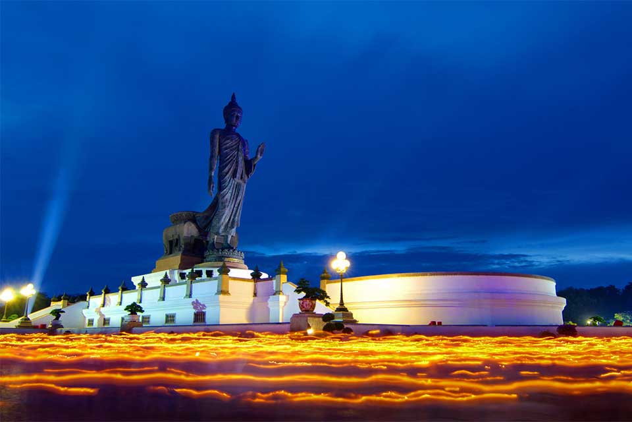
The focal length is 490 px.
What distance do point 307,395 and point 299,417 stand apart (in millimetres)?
1195

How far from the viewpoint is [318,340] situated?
54.7ft

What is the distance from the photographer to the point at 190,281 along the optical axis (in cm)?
2788

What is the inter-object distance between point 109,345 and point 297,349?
7.02 m

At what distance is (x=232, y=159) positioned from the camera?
3397 centimetres

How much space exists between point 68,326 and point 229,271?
1558 centimetres

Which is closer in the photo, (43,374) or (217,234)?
(43,374)

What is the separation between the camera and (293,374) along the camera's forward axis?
899 cm

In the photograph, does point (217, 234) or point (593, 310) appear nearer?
point (217, 234)

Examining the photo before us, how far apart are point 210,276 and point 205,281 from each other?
2799 millimetres

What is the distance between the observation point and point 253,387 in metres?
7.78

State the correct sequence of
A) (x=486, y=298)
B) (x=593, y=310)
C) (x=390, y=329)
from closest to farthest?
(x=390, y=329), (x=486, y=298), (x=593, y=310)

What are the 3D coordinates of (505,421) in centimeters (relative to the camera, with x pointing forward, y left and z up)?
(592, -227, -252)

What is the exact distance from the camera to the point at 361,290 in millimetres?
27297

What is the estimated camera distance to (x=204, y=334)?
786 inches

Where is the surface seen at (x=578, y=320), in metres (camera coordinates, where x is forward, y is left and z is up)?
(57.56, -30.54, -12.68)

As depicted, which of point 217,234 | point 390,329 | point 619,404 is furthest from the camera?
point 217,234

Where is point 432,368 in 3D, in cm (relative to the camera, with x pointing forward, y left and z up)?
(984, -233, -314)

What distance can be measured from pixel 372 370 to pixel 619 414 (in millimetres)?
4207

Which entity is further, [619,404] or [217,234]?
[217,234]

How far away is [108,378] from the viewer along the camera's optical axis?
28.5 feet

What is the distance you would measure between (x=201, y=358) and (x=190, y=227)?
23163mm

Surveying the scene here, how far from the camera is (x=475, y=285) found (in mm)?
25688
